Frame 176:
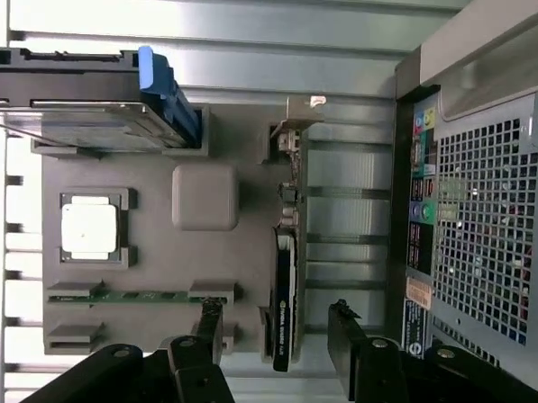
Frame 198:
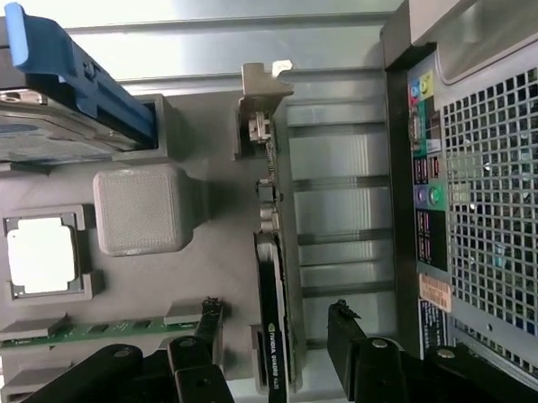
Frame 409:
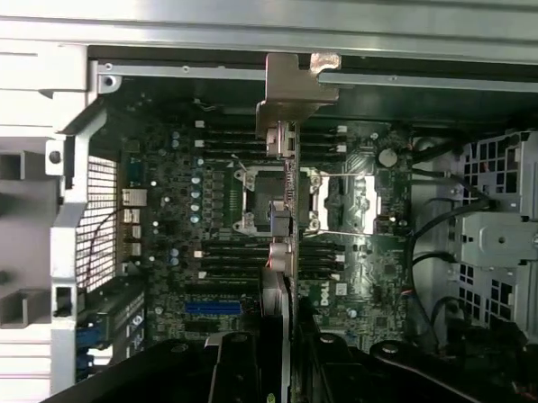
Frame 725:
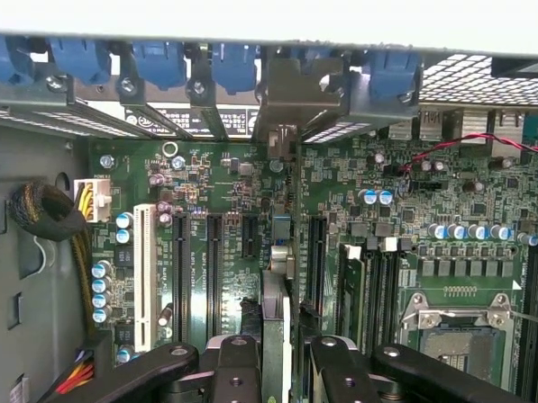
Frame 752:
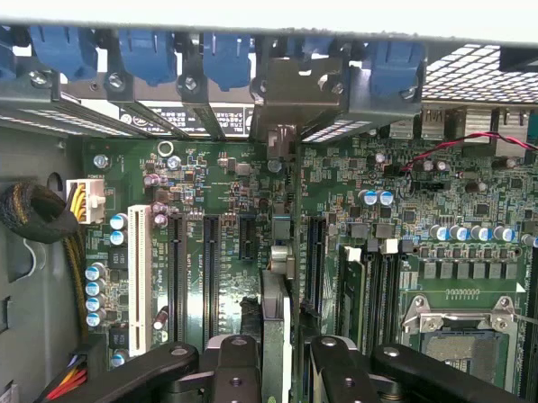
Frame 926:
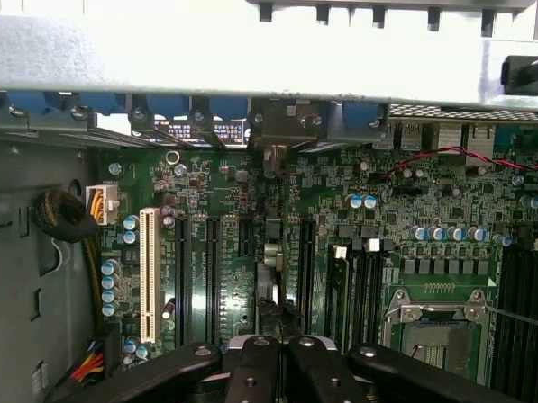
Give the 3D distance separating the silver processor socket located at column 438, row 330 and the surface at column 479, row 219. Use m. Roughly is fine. 0.08 m
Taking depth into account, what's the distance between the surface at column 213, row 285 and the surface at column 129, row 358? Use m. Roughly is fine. 0.07 m
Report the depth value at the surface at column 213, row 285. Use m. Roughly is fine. 0.24 m
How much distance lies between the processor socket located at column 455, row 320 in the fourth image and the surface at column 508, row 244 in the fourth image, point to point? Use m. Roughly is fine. 0.06 m
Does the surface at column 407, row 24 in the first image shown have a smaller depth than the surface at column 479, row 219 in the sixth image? nope
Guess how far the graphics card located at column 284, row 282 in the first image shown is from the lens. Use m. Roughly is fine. 0.22 m
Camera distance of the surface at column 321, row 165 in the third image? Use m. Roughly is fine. 0.38 m
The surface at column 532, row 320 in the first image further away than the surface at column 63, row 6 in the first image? nope
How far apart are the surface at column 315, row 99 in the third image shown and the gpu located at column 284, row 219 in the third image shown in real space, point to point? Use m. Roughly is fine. 0.05 m
